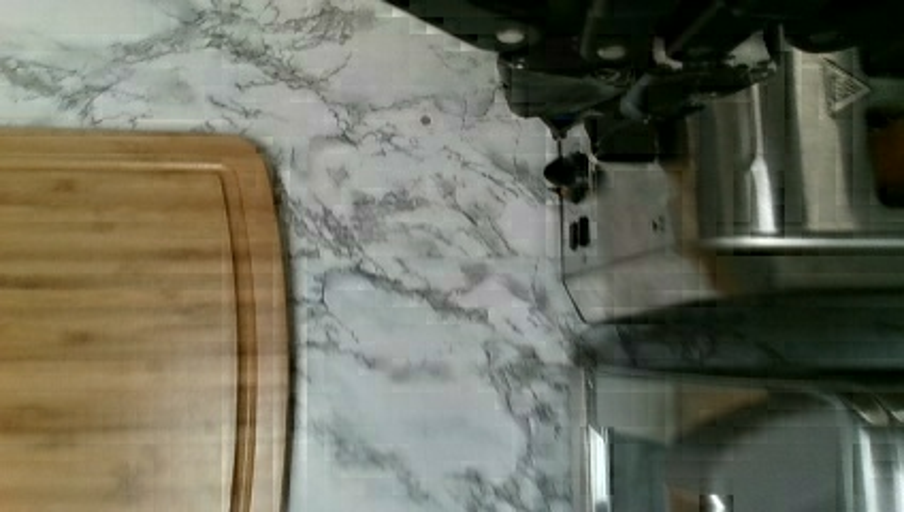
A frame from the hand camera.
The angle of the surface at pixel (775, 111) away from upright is 77°.
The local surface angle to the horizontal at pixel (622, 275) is 87°.
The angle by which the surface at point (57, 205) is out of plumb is 90°.
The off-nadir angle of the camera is 12°.
